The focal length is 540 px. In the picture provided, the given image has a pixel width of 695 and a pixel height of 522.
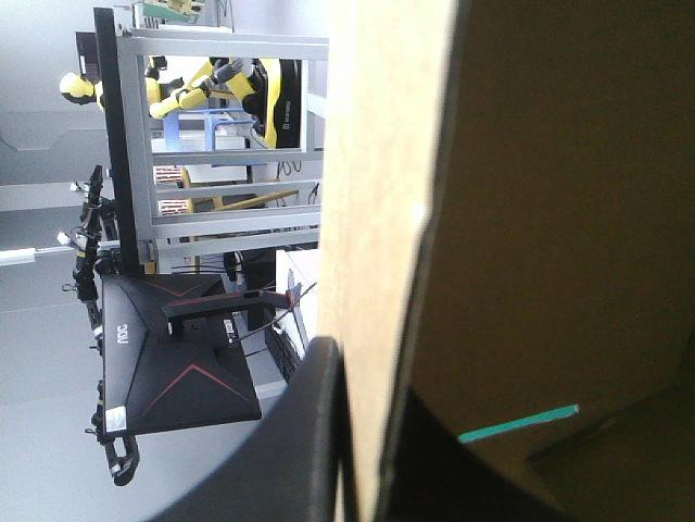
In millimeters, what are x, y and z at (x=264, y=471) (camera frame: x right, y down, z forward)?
(-10, 30, 69)

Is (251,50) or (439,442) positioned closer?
(439,442)

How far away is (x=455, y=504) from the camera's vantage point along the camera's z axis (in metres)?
0.060

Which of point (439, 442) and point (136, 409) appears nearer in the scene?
point (439, 442)

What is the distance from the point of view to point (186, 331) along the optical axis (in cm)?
90.9

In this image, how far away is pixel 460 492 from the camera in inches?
2.49

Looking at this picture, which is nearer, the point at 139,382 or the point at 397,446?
the point at 397,446

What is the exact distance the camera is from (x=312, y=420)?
0.269 ft

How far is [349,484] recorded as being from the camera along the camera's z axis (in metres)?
0.092

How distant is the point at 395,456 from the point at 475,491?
1.2 centimetres

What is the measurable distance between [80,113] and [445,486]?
12.608ft

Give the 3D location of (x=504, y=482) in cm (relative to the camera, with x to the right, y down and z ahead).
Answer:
(1.9, 3.0, 6.5)

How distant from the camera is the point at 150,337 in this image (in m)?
0.893

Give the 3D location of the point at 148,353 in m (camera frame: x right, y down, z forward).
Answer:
(-0.312, 0.192, 0.865)

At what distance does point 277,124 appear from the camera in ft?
7.569

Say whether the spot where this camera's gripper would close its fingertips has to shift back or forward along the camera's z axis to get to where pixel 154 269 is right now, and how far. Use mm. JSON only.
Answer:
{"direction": "forward", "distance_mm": 892}

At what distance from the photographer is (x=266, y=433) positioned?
0.079 meters

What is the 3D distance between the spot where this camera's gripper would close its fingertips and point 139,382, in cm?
79.7

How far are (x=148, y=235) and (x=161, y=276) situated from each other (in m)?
0.084

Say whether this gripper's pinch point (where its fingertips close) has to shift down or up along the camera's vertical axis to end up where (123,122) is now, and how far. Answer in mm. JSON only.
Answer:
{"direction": "up", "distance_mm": 217}

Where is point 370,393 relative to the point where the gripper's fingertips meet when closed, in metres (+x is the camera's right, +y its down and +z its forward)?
(0.003, -0.008, -0.039)

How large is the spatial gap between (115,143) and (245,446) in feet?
3.033

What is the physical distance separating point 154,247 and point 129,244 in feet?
0.141

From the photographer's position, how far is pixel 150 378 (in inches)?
32.81

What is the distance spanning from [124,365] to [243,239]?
31.4 cm
